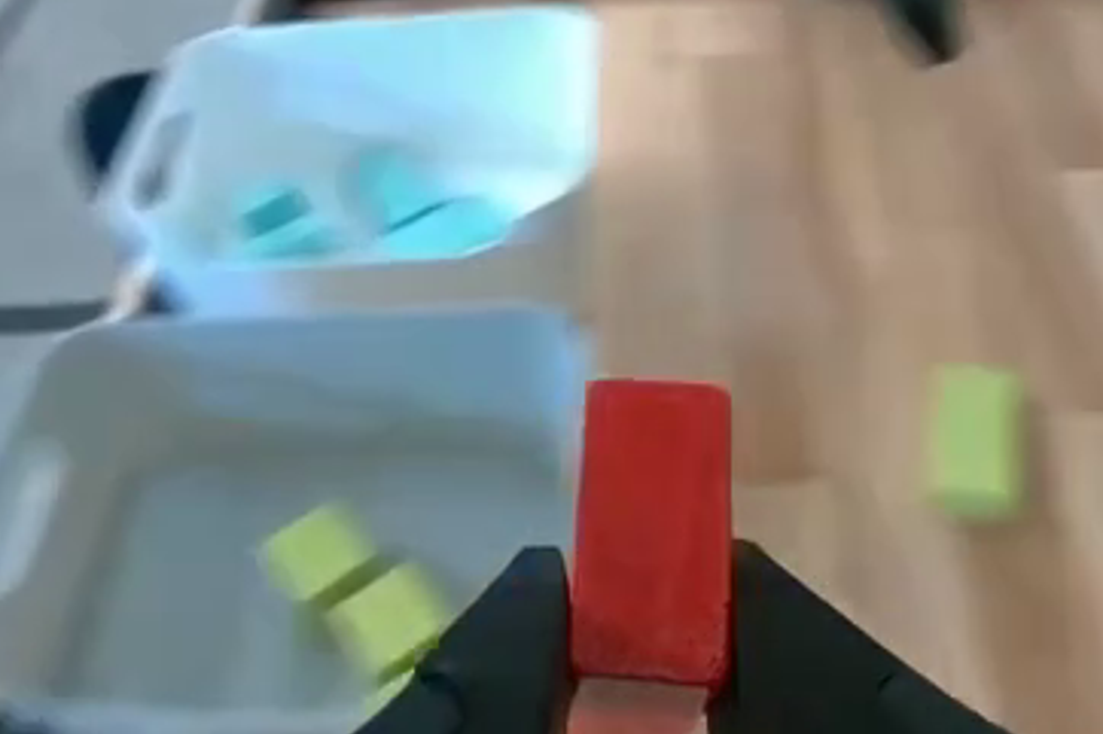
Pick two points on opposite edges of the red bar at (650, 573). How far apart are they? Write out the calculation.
True size ≈ 1.4 cm
Edges: (571, 572), (729, 575)
Size in pixels = sqrt((729 - 571)^2 + (575 - 572)^2) = 158 px
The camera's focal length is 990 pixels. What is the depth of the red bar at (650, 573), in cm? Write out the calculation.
Distance = focal length * true size / size in pixels = 990 * 1.4 / 158 = 8.8 cm
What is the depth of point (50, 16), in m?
2.491
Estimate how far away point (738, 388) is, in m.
0.412
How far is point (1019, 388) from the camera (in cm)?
39.6
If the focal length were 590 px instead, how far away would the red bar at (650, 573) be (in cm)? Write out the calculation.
Distance = focal length * true size / size in pixels = 590 * 1.4 / 158 = 5.2 cm
